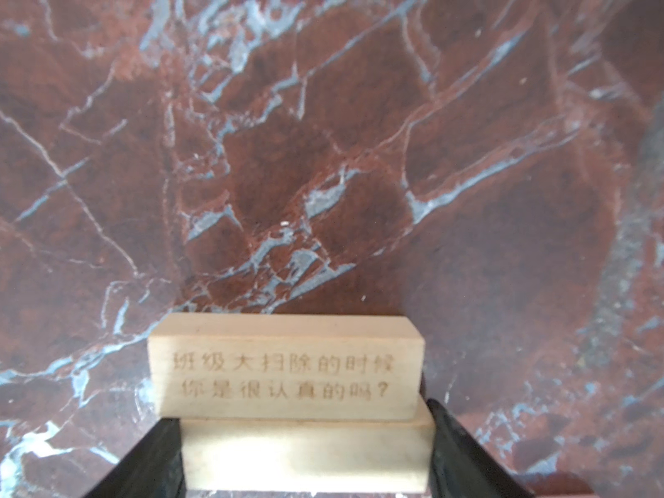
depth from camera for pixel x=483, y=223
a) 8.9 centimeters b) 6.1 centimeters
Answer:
a
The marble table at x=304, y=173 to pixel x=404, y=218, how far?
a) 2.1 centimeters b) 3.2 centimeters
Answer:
b
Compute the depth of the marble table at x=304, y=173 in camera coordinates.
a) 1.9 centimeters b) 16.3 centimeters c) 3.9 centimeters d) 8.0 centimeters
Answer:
d
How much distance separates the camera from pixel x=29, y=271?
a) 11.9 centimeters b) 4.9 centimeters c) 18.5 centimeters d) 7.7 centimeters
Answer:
d
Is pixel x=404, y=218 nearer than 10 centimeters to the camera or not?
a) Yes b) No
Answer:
a
